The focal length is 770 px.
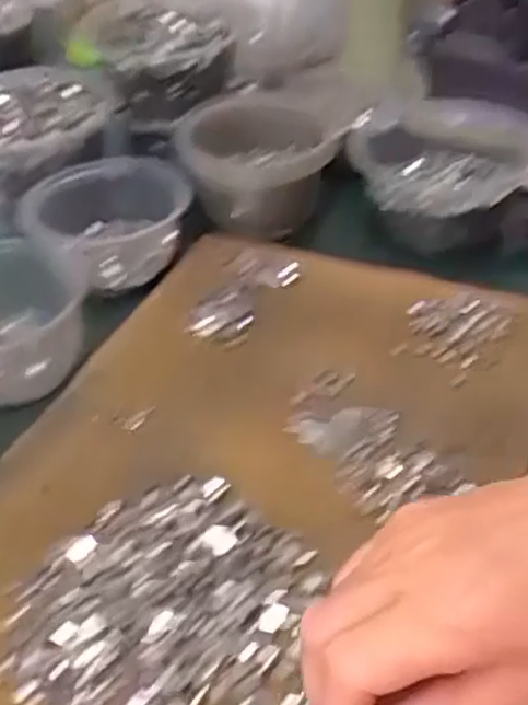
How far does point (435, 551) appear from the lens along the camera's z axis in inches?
10.04

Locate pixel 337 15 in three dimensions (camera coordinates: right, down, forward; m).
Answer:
(0.094, -0.430, 1.013)

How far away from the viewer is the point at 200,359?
489mm

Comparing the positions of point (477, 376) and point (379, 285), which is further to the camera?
point (379, 285)

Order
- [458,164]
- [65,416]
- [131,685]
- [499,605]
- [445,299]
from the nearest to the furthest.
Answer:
[499,605] → [131,685] → [65,416] → [445,299] → [458,164]

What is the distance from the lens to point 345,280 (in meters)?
0.527

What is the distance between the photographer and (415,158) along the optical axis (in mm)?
619

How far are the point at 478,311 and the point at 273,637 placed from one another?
251mm

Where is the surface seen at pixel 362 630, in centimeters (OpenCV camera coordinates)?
(3.2, 8.9, 24.4)

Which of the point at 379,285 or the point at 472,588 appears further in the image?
the point at 379,285

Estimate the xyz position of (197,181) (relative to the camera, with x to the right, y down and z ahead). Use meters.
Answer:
(-0.048, -0.123, 0.563)

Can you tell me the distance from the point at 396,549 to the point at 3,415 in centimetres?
28.1

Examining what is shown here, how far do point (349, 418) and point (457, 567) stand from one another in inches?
7.19

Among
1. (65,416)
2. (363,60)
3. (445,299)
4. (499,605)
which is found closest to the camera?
(499,605)

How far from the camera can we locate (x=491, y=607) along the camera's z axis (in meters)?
0.233

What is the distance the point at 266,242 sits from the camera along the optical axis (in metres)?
0.579

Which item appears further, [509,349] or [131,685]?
[509,349]

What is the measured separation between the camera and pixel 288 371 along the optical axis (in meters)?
0.479

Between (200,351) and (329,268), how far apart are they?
111mm

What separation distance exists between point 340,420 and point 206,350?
0.110 meters

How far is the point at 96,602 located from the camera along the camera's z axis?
1.108 ft

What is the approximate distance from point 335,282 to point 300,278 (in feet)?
0.079

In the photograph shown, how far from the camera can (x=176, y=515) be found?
0.375m
